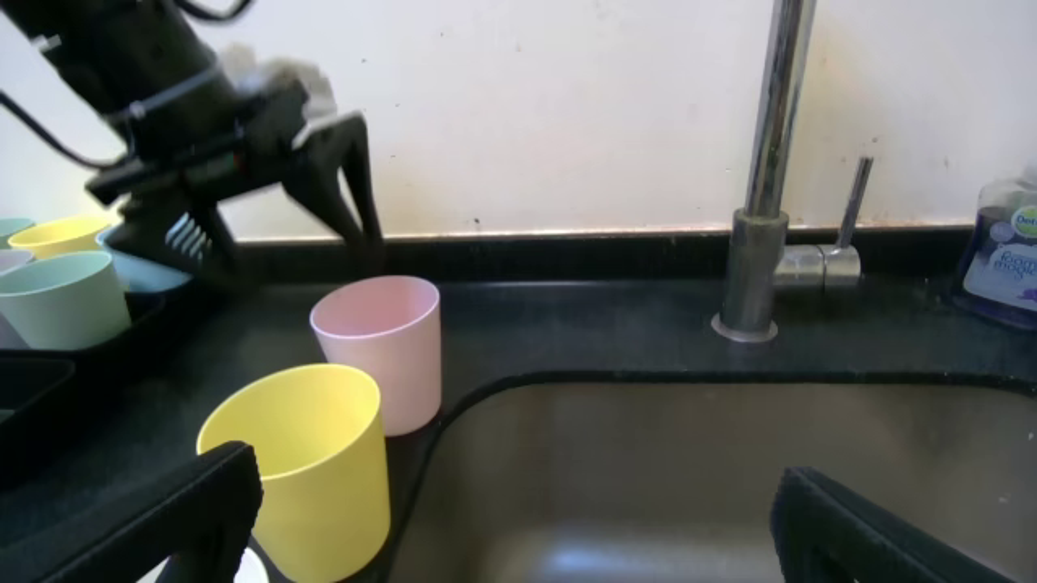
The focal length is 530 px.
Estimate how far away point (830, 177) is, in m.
0.459
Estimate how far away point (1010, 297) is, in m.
0.397
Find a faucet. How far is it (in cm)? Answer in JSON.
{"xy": [778, 162], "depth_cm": 35.2}
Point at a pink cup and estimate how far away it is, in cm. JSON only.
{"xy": [381, 350], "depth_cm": 29.4}
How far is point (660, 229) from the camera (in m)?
0.491
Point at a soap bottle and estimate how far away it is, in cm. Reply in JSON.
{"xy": [1003, 243], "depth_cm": 39.2}
